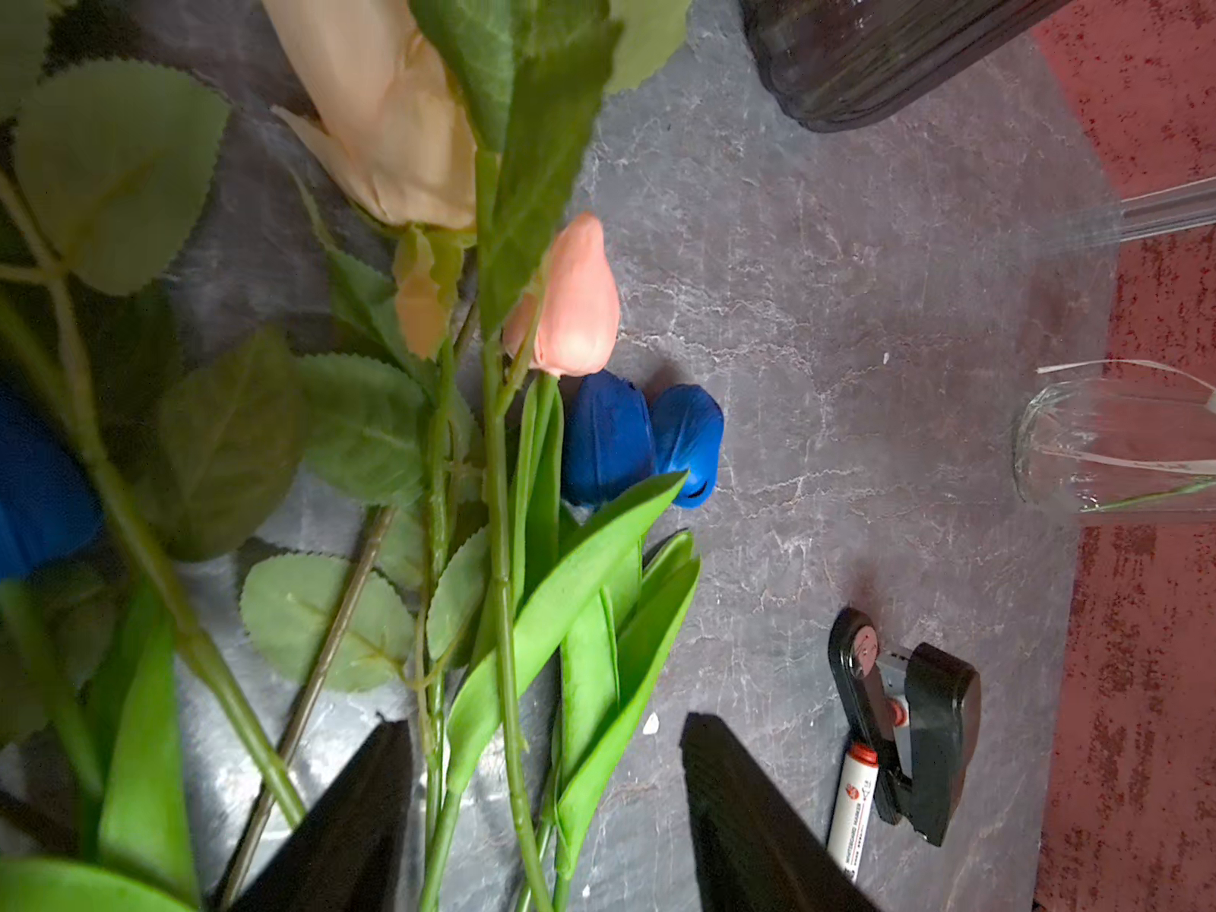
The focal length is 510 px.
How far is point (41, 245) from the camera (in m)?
0.083
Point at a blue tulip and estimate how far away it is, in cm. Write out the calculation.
Pixel: (688, 422)
Edge pixels: (687, 384), (687, 506)
Span in pixels = 506 - 384 = 122 px
Physical span ~ 4.2 cm
Depth = focal length * physical span / span in pixels = 510 * 4.2 / 122 = 17.6 cm
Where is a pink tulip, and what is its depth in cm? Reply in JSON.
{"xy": [581, 296], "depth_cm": 14.8}
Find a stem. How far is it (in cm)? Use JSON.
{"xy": [313, 688], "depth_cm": 14.2}
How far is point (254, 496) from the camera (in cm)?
11.7
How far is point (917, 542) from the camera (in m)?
0.341
